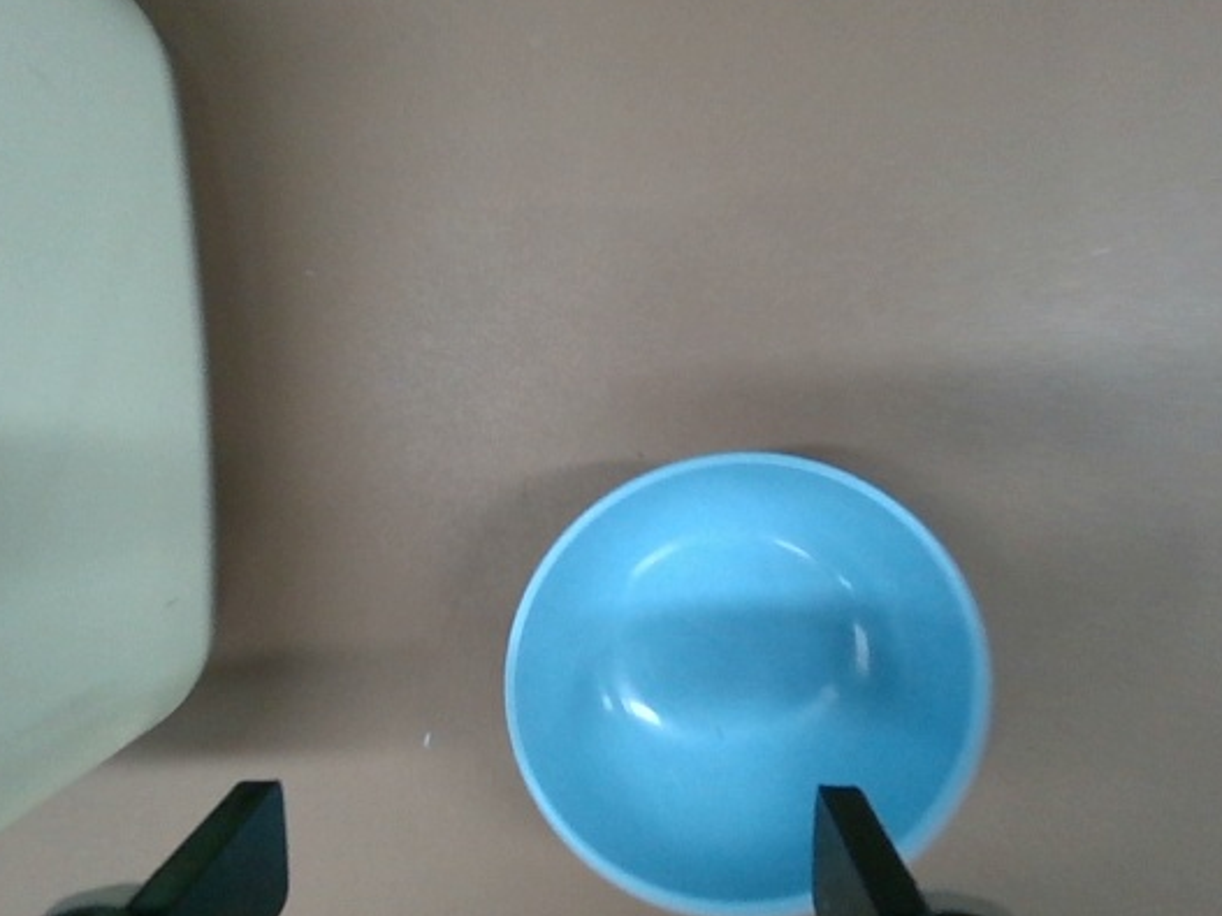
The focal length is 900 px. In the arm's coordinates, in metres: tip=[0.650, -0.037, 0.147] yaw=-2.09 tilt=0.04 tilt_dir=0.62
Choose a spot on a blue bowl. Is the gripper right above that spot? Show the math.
Blue bowl: at (750, 678)
Spot straight below the gripper: (588, 669)
Gap right in the image ≈ 0.052 m
Gap up in the image ≈ -0.007 m
Image right, in the arm's axes = (cos(yaw), sin(yaw)) = (cos(-2.09), sin(-2.09)) = (-0.496, -0.868)
Image up, in the arm's axes = (-sin(yaw), cos(yaw)) = (0.868, -0.496)
Move = gap right × image right + gap up × image up = 0.052 × (-0.496, -0.868) + (-0.007) × (0.868, -0.496) = (-0.032, -0.042) m
Goal = tip + move = (0.650, -0.037) + (-0.032, -0.042) = (0.618, -0.079) m
Length of the move = √((-0.032)² + (-0.042)²) = 0.053 m
Lined up (within 0.02 m)? 0.053 ≥ 0.02, so no
